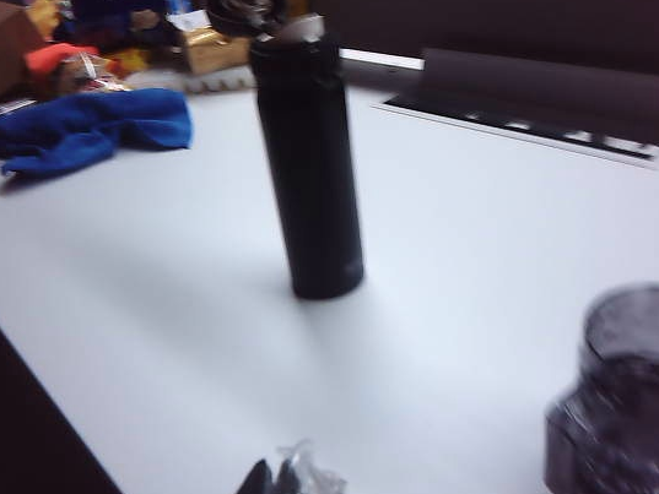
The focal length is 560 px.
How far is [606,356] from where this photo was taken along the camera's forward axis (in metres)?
0.290

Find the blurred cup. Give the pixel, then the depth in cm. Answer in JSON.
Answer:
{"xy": [633, 407], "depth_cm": 23.4}

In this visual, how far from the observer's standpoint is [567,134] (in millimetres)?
646

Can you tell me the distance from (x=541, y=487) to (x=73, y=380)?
1.067 feet

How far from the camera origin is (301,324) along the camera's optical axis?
17.04 inches

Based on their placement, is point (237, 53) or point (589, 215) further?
point (237, 53)

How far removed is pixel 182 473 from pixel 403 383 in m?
0.149

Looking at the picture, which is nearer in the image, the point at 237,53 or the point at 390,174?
the point at 390,174

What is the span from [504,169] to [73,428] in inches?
18.44

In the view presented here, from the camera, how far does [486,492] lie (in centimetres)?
30.1

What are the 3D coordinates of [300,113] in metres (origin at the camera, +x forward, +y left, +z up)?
(0.363, 0.019, 0.087)

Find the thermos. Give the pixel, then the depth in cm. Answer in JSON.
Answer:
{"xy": [309, 156], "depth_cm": 38.1}

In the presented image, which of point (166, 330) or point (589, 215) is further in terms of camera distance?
point (589, 215)

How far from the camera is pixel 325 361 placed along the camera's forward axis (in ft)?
1.301

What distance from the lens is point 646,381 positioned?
0.291m

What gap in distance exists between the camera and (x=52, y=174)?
2.447 ft

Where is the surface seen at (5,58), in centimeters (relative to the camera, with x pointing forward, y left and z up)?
(90.6, 52.5, 30.7)

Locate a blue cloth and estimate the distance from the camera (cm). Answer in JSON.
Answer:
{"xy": [88, 126], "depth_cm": 81.9}

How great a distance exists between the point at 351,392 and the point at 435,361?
62 millimetres

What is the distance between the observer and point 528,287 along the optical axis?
43.5 centimetres
